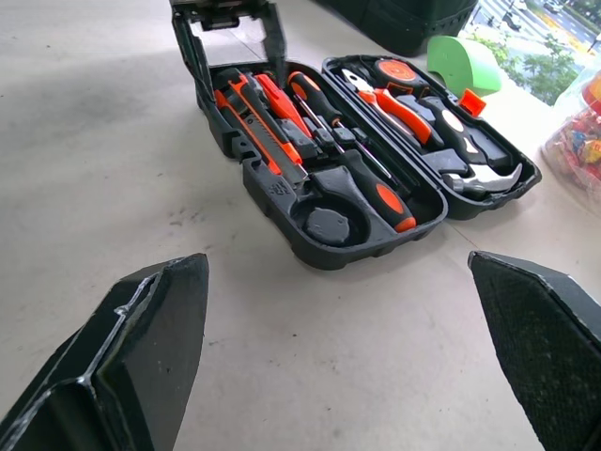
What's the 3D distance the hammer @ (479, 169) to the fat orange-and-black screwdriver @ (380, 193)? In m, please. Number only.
0.124

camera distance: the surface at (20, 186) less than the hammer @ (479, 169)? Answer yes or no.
yes

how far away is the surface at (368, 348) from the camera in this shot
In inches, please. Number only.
8.9

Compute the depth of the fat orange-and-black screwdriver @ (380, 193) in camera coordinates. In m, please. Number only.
0.283

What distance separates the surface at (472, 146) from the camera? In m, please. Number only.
0.357

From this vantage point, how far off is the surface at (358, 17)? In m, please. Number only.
0.533

